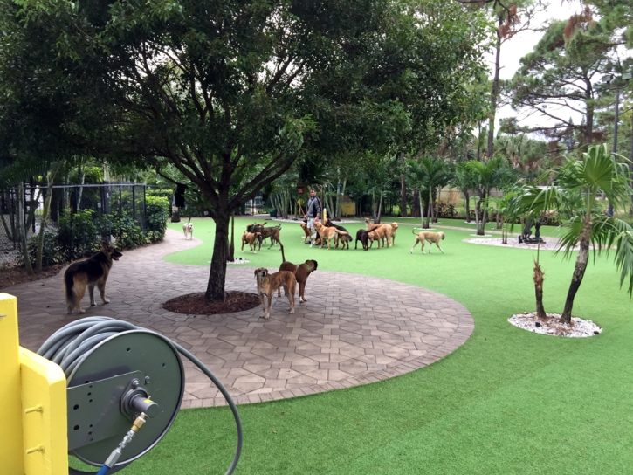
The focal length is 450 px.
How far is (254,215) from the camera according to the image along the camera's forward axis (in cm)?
3400

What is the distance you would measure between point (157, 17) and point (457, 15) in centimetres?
408

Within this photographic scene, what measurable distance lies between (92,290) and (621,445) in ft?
22.7

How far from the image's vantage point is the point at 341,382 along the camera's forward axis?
4344mm

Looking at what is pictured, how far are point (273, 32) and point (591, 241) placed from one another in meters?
5.13

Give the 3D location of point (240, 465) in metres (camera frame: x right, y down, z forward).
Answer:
(-0.51, 1.52, 2.99)

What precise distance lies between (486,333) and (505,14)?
21.1 meters

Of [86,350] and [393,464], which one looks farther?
[393,464]

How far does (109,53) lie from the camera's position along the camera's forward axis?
15.3 feet

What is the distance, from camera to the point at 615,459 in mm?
3090

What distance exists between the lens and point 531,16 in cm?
2195

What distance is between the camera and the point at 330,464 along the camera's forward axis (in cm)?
300

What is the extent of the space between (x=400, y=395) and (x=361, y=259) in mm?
8973

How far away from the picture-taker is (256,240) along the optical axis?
48.7ft

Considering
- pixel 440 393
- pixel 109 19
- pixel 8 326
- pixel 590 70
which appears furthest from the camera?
pixel 590 70

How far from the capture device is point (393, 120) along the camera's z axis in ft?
17.4

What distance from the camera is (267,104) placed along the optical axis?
16.5 ft

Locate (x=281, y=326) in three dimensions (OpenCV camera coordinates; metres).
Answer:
(-0.49, 1.24, 6.26)

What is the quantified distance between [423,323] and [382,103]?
3118 millimetres

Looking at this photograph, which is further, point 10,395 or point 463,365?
point 463,365

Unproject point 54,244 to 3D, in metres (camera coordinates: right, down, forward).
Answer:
(-6.58, 0.16, 11.25)

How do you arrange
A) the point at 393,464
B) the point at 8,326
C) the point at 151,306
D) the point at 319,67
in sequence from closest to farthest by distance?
the point at 8,326 → the point at 393,464 → the point at 319,67 → the point at 151,306

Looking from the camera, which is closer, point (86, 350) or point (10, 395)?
point (10, 395)
